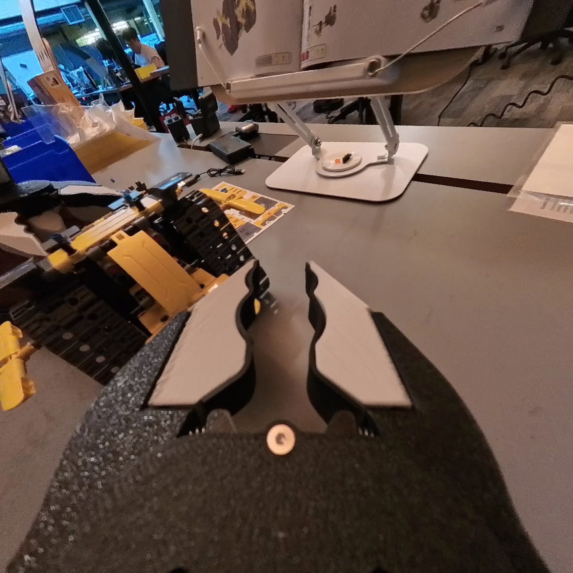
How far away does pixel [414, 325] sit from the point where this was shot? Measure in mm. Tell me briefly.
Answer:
Looking through the camera, pixel [414, 325] is about 198 millimeters away.
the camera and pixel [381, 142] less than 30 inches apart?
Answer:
Yes
